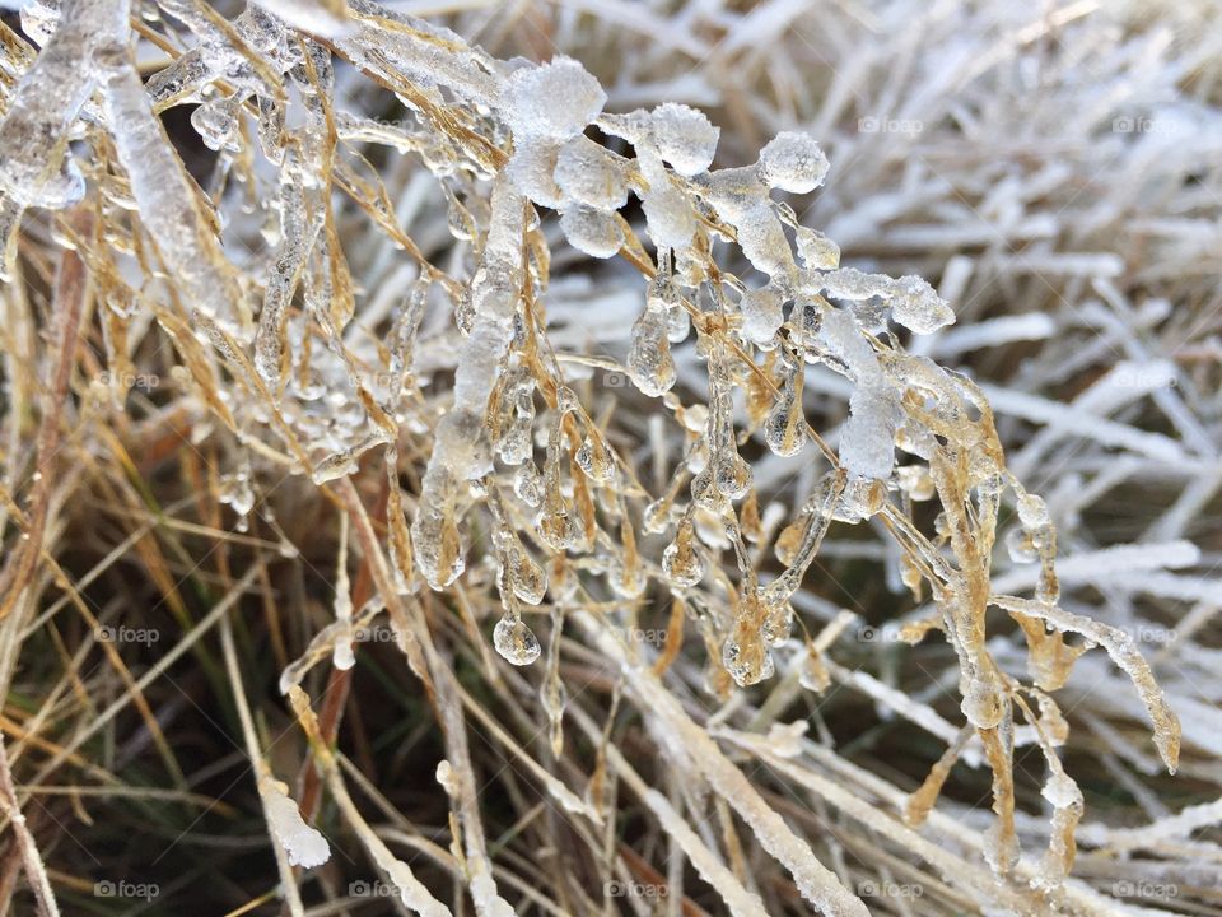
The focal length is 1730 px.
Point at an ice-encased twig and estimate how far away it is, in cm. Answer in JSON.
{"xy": [472, 392], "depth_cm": 17.3}
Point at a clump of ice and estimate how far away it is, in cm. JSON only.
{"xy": [551, 99], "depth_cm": 17.5}
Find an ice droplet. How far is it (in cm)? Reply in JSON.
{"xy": [682, 557], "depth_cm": 21.6}
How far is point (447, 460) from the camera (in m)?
0.17
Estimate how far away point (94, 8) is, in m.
0.17
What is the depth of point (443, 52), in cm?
18.6
